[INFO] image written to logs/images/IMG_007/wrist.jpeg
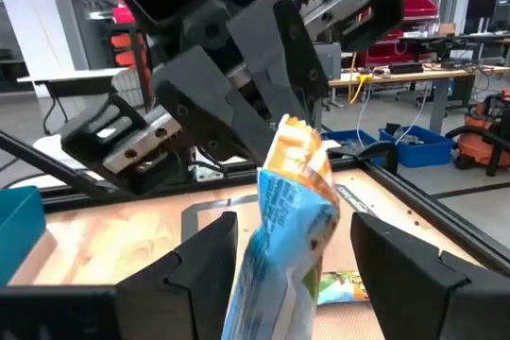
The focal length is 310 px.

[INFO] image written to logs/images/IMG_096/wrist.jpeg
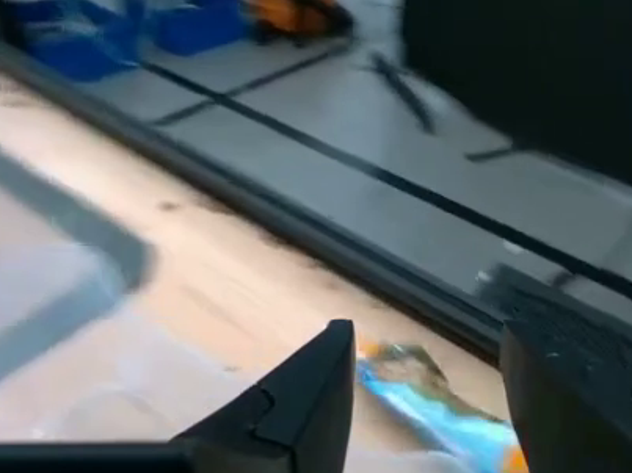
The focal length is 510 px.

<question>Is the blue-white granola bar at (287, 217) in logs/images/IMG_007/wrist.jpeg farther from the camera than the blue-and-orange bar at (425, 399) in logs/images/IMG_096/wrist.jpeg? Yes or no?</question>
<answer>no</answer>
